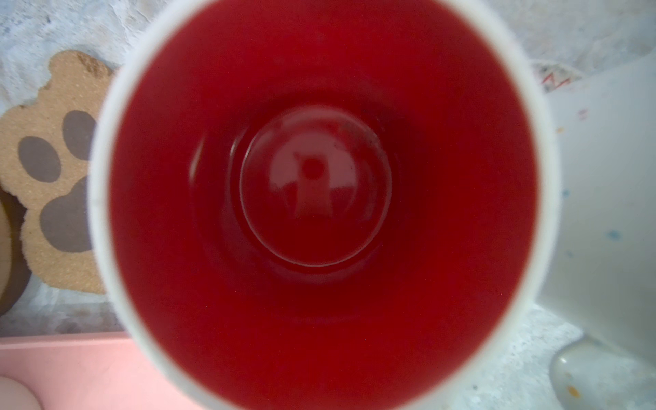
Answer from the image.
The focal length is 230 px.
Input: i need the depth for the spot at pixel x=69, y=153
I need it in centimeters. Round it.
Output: 12 centimetres.
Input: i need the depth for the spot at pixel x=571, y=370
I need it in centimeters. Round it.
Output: 9 centimetres.
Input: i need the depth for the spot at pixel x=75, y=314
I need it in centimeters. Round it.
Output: 14 centimetres.
